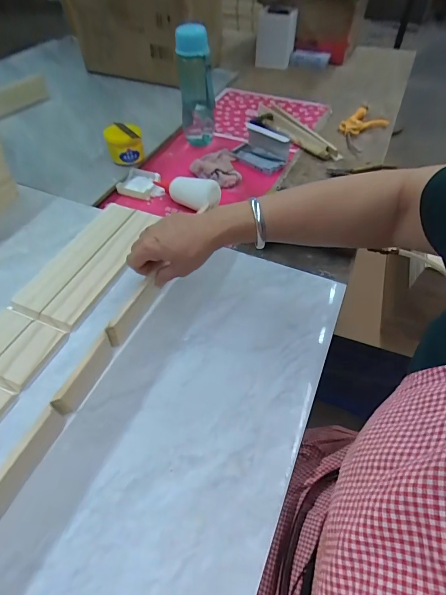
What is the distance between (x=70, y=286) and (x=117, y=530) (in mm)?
340

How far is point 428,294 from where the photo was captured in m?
0.716

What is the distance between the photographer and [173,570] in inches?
12.62

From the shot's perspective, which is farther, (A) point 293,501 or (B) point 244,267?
(B) point 244,267

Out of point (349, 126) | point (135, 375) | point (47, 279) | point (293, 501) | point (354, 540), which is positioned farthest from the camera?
point (349, 126)

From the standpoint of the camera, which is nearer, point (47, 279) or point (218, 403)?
point (218, 403)

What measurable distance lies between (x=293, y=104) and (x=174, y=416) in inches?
37.36

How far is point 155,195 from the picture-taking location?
73.4cm

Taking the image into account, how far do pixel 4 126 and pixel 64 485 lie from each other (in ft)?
2.857

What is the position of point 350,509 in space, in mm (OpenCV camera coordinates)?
(73, 122, 193)

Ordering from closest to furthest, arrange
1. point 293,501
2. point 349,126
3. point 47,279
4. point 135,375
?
point 293,501 → point 135,375 → point 47,279 → point 349,126

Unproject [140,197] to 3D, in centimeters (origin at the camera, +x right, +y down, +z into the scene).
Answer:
(-17.9, -21.6, 72.8)

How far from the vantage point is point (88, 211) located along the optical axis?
65.4cm

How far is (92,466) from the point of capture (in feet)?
1.245

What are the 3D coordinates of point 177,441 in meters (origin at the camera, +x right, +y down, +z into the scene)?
(-0.053, 0.169, 0.394)

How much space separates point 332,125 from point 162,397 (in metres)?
0.959

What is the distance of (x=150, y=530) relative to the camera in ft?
1.114

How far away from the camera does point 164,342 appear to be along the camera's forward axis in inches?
18.42

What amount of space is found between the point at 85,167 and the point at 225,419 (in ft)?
2.155

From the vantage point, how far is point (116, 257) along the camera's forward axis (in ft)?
1.766

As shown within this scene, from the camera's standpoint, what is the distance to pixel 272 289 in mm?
541

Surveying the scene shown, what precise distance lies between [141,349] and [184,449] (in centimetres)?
14.2
